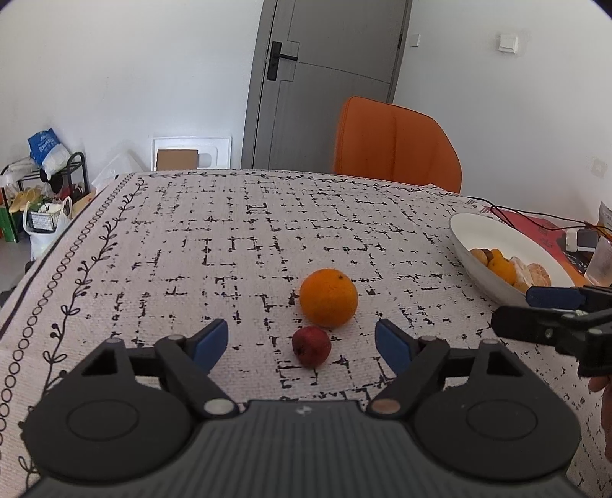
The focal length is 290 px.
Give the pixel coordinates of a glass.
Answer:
[602,264]

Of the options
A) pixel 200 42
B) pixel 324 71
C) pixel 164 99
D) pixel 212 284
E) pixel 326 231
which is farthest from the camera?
pixel 324 71

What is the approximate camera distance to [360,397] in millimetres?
149

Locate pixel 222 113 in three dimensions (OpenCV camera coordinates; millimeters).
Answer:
(-447, -785, 1388)

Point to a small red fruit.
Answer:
(311, 346)

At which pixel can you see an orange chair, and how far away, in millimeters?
[396,143], 781 millimeters

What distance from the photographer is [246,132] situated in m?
1.477

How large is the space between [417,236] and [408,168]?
56.4 cm

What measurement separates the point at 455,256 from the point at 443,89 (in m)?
1.264

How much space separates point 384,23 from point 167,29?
123.9 cm

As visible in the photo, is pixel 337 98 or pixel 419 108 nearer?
pixel 419 108

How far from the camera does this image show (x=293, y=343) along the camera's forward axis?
16.7 centimetres

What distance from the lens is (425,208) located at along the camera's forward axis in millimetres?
417

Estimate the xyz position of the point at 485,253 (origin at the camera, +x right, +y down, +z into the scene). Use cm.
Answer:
(20.3, -0.4, 27.6)

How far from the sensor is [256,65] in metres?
1.268

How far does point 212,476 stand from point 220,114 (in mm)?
1639

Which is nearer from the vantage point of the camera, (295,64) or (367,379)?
(367,379)

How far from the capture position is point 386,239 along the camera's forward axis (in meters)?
0.308

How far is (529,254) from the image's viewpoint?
0.320m

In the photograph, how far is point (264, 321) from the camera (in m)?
0.187
